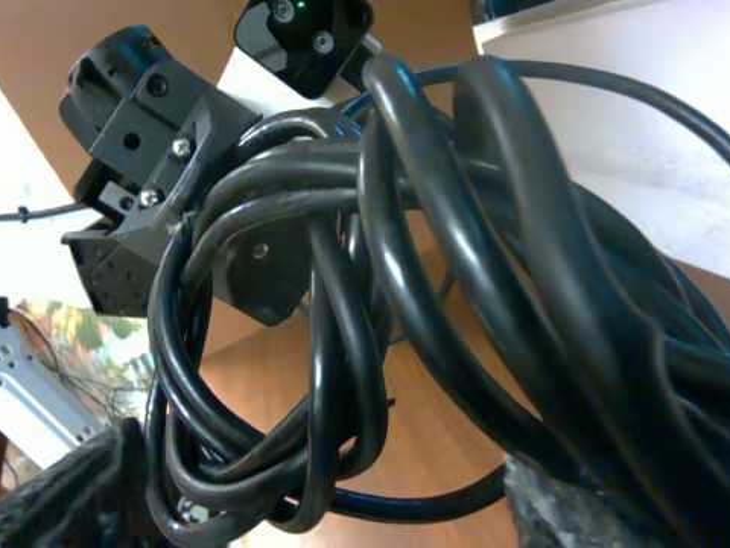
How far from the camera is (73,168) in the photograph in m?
0.879

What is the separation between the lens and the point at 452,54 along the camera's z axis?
0.998 meters

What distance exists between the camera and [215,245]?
0.126 meters

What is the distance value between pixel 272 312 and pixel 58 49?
2.883ft

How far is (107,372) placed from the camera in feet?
9.473

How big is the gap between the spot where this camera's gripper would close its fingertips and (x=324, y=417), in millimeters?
7

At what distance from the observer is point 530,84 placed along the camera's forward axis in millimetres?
906

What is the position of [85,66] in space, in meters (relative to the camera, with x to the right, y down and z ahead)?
(-0.139, -0.104, 0.236)

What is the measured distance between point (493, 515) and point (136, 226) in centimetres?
47.4

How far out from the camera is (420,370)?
0.752m

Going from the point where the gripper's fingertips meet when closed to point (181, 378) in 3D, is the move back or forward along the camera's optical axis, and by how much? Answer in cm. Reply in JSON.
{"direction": "forward", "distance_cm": 2.4}

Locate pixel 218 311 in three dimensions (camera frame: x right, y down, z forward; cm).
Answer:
(-31.4, 7.9, 103.8)

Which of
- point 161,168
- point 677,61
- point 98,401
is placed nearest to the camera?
point 161,168

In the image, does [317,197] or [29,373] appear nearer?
[317,197]

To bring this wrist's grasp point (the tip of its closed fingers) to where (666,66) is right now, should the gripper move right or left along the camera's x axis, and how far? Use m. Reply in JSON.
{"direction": "right", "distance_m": 0.376}

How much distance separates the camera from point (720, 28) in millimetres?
543

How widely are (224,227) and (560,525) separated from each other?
92 mm

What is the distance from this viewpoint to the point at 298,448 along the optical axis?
10.2 cm

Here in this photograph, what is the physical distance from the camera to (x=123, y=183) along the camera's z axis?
19.3 centimetres

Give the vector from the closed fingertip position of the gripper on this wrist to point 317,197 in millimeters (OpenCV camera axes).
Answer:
(-3, -50, 7)

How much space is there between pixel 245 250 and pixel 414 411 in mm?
541

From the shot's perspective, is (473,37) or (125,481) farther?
(473,37)

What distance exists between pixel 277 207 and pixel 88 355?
3213 millimetres

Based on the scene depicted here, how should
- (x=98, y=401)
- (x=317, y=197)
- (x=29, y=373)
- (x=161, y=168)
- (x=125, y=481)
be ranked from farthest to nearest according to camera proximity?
(x=98, y=401), (x=29, y=373), (x=161, y=168), (x=317, y=197), (x=125, y=481)

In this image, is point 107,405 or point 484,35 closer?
point 484,35

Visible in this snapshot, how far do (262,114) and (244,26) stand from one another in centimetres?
3.5

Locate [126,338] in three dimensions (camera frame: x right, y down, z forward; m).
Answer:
(-1.422, 0.386, 2.859)
